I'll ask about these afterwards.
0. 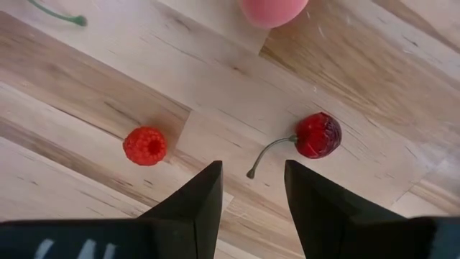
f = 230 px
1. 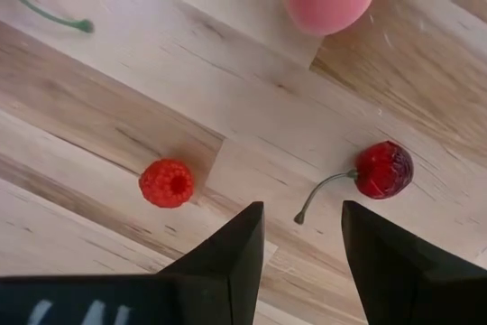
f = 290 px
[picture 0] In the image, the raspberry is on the left.
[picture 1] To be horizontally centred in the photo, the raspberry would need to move right.
